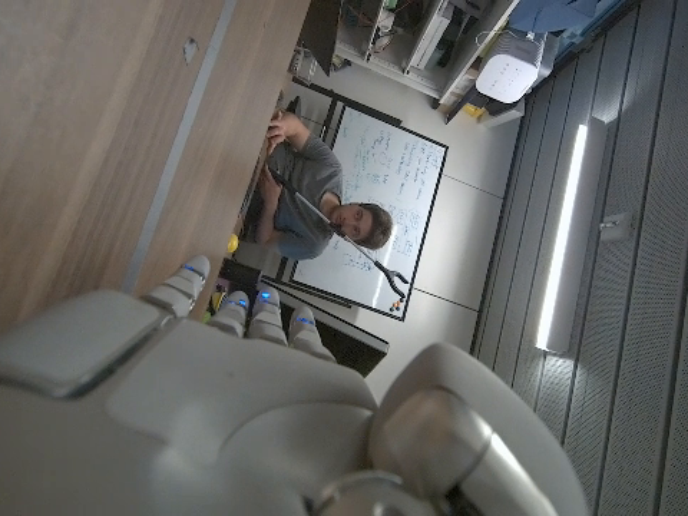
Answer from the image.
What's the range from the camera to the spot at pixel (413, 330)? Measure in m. It's roughly 2.371 meters from the lens.
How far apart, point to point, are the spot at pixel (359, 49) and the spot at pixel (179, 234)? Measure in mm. Best guess: 2482 millimeters.
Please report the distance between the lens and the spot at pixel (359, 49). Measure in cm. That's 234.8 centimeters.
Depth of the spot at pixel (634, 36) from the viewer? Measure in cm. That's 187.5 centimeters.
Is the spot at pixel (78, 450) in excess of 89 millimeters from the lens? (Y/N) N
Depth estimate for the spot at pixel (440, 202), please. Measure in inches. The depth is 100.5 inches.
